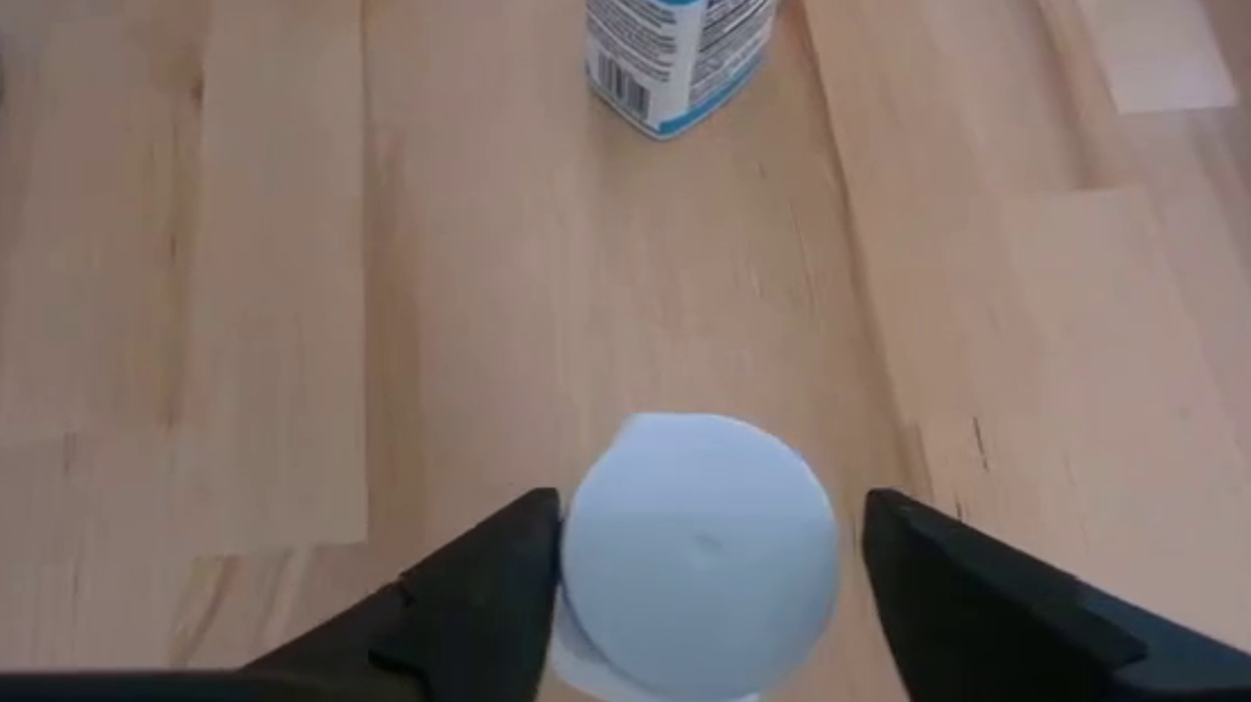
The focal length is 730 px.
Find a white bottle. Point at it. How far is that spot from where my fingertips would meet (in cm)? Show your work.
Where the fingertips would meet: pixel (724, 518), depth ~ 10.9 cm
White bottle: pixel (680, 32), depth ~ 17.7 cm
Ahead = object depth - fingertip depth = 17.7 - 10.9 = 6.8 cm
Right of the fingertips ~ -0.4 cm
Down from the fingertips ~ -10.6 cm
Straight-line distance = sqrt(ahead**2 + right**2 + down**2) = sqrt(6.8**2 + (-0.4)**2 + (-10.6)**2) = 12.6 cm
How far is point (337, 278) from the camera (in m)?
0.198
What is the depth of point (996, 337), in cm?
20.4
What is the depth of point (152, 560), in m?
0.175
